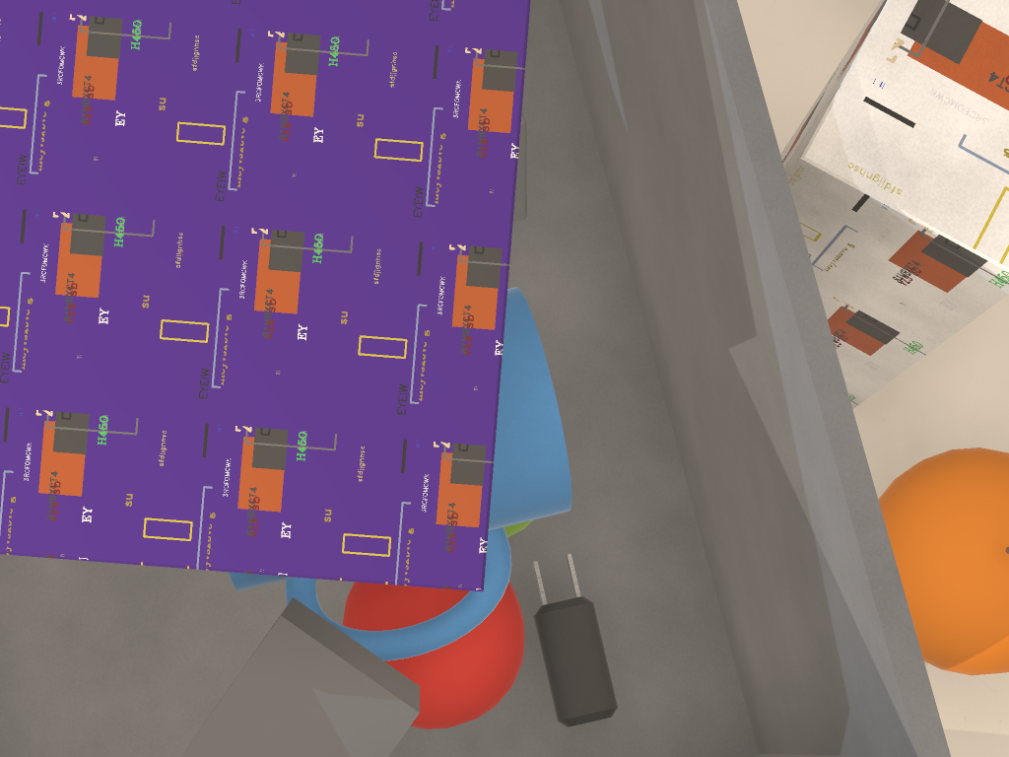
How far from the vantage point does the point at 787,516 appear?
56.2cm

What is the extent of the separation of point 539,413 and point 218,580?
0.605ft

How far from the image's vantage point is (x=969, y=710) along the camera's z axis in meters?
0.704

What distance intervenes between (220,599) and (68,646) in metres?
0.057

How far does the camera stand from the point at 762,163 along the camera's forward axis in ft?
1.671

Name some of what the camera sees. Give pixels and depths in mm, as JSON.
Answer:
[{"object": "charger", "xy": [573, 656], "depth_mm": 676}]

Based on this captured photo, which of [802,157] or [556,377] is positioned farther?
[556,377]

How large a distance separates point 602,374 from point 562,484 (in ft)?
0.477

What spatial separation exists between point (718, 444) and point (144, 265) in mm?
225

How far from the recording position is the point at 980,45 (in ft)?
1.732

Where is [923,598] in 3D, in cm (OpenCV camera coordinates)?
(14.4, 7.6, 64.8)

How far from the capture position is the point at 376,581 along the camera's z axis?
0.496m

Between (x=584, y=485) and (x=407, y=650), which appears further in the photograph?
(x=584, y=485)

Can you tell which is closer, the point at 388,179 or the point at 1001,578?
the point at 388,179

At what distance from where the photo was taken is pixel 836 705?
0.556 meters

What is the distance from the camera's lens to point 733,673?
0.699m

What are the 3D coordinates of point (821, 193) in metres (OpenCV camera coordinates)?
(0.090, -0.052, 0.535)

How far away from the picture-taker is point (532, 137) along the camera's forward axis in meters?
0.734
